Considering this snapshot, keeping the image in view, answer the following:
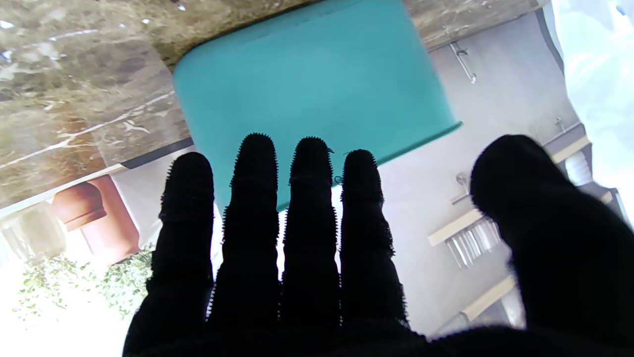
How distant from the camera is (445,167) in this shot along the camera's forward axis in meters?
0.696

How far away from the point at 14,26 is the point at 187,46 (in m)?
0.101

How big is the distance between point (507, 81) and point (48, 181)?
1.072 meters

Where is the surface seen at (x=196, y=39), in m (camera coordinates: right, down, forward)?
(-0.086, -0.106, 0.208)

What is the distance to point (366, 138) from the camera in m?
0.217

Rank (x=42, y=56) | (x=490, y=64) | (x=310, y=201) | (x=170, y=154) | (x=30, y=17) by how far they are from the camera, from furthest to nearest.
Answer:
(x=490, y=64), (x=170, y=154), (x=42, y=56), (x=30, y=17), (x=310, y=201)

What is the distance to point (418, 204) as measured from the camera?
66.7cm

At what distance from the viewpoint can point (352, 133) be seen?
0.216 m

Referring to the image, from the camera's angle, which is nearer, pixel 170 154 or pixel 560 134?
pixel 170 154

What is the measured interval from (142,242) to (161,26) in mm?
465

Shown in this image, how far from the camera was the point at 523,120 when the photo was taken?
78.4cm

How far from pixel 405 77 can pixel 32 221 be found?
2.021 feet

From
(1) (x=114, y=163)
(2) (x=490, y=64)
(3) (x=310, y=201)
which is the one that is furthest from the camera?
(2) (x=490, y=64)

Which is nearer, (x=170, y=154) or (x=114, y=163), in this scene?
(x=114, y=163)

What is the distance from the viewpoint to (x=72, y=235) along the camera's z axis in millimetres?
474

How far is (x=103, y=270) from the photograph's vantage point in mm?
492

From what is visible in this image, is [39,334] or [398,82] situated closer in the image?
[398,82]

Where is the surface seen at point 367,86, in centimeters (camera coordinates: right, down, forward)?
(4.9, -7.5, 22.3)

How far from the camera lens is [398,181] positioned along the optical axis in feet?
2.180

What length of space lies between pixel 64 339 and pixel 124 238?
195 millimetres

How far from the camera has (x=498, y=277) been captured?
2.290 feet

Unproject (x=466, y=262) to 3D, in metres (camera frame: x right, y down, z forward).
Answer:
(0.400, 0.214, 0.679)

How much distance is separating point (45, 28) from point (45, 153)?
8.45 inches
